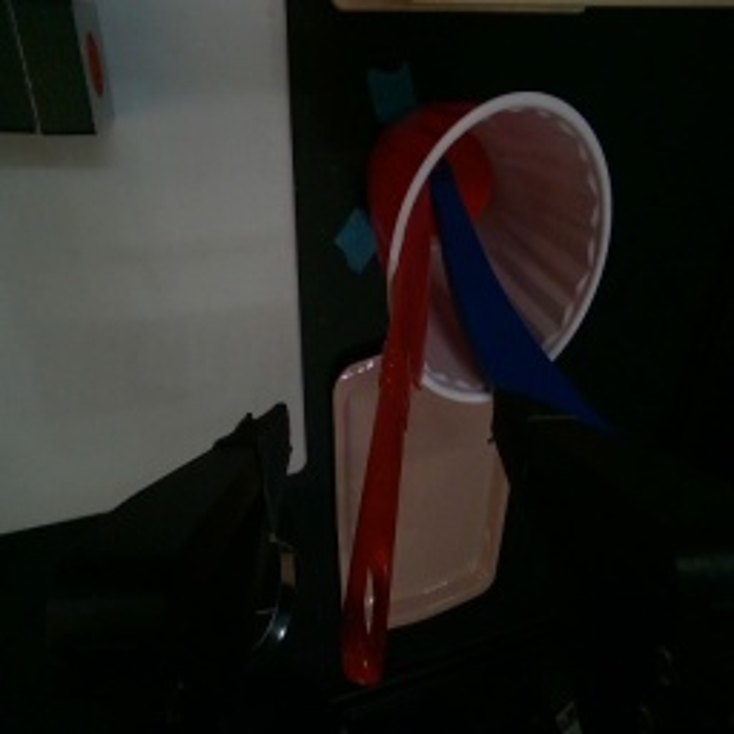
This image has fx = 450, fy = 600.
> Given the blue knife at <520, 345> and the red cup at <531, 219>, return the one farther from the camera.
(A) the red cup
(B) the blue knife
(A)
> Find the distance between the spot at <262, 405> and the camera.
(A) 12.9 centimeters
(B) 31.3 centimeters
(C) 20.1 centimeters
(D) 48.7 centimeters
(B)
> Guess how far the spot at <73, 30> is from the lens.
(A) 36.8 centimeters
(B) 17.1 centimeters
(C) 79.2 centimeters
(B)
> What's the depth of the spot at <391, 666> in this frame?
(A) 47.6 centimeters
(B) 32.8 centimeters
(A)
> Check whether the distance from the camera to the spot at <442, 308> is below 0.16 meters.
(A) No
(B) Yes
(A)
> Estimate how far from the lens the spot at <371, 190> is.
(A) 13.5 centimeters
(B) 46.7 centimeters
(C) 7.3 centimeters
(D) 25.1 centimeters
(D)
